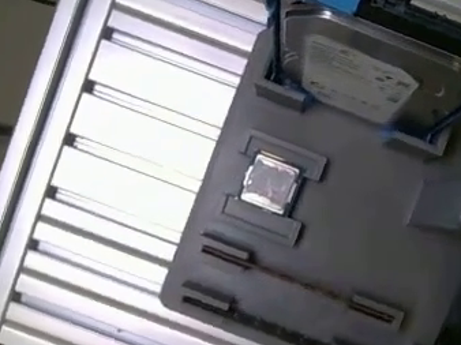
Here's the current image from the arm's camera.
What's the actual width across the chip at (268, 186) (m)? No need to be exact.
~0.04 m.
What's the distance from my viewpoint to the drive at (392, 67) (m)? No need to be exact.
~0.25 m.
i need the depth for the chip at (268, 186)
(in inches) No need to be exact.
~14 in.
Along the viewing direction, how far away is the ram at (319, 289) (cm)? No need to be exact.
~37 cm.
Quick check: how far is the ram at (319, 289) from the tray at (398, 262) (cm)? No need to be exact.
~6 cm.
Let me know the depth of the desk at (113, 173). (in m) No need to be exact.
~0.38 m.
